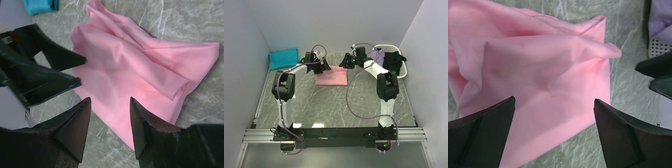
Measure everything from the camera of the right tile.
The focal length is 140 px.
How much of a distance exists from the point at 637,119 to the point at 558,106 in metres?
0.131

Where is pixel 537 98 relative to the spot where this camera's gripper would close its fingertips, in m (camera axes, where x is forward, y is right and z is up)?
(0.032, -0.023, 0.000)

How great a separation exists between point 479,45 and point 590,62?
0.536ft

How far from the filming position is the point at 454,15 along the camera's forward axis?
117mm

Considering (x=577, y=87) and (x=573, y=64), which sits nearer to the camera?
(x=573, y=64)

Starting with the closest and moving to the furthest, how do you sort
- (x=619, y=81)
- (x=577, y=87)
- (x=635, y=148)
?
(x=635, y=148), (x=577, y=87), (x=619, y=81)

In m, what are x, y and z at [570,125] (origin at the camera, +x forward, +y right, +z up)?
(0.229, 0.019, -0.067)

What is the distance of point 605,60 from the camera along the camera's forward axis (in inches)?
9.90

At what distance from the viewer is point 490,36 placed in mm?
141

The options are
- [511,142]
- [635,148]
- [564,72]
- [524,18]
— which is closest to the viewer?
[635,148]

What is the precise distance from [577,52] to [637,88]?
0.356 m

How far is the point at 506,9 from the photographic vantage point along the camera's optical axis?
0.453 feet

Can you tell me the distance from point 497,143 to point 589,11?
9.92 inches

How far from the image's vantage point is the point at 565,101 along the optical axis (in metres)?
0.215

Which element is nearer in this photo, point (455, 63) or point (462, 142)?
point (462, 142)

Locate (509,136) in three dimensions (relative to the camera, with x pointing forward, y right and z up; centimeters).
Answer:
(16.8, -6.1, -6.3)

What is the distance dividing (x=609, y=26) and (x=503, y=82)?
253 mm

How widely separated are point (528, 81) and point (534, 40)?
5.0 centimetres

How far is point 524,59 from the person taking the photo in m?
0.144

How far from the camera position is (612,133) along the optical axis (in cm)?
9.8

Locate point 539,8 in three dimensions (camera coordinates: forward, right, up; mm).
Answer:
(188, -27, 106)

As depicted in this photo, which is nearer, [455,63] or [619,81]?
[455,63]

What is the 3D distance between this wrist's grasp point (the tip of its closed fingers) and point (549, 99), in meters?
0.047

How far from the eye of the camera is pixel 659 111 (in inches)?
26.38

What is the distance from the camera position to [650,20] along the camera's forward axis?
36.6 centimetres

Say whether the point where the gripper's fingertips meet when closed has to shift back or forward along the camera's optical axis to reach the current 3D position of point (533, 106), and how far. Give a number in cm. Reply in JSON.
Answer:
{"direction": "forward", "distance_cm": 3.1}

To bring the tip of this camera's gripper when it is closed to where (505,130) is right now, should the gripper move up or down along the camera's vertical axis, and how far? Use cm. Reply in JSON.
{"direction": "down", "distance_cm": 2.4}
